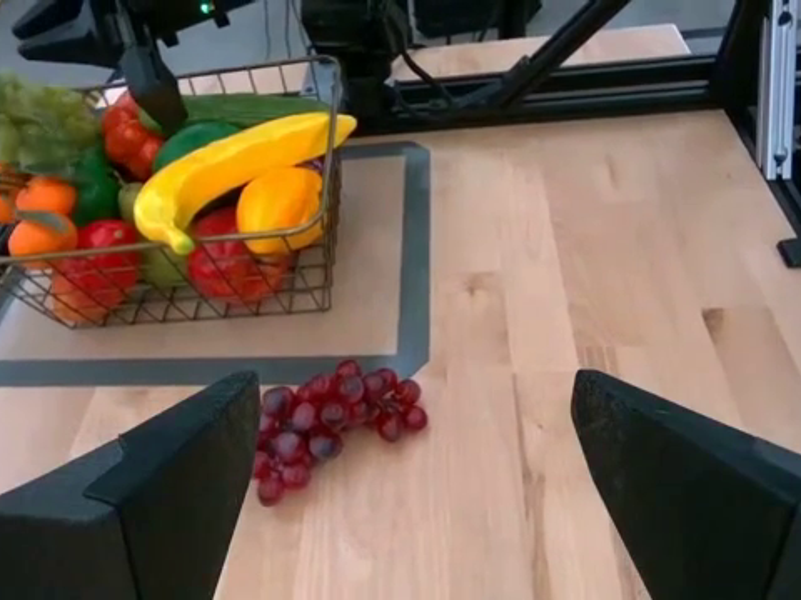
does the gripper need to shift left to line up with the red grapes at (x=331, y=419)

Yes

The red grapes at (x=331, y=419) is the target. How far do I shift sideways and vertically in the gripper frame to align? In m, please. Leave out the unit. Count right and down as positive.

(-0.033, 0.129)

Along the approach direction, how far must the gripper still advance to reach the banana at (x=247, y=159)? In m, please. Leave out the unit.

0.302

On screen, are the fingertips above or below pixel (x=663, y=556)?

Above

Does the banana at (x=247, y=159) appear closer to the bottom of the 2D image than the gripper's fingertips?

No

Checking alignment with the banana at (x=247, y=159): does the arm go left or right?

left

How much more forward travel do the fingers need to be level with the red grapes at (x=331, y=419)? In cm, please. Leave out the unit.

20.1

